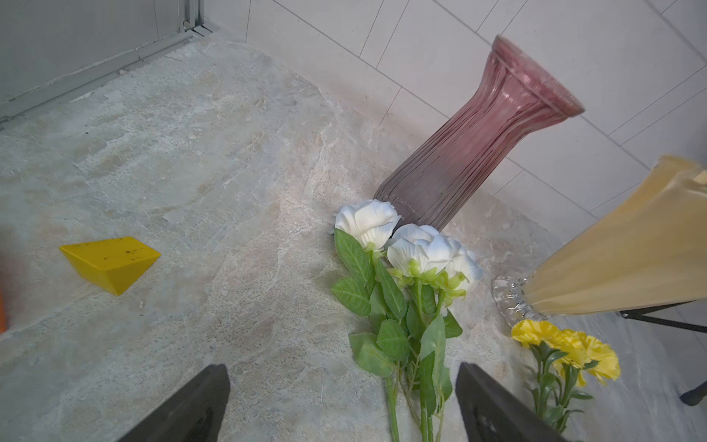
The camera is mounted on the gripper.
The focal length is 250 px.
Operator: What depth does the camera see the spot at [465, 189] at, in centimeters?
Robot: 27.8
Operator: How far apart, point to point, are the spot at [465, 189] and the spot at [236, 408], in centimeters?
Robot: 28.5
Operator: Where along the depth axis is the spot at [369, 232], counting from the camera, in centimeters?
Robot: 25.9
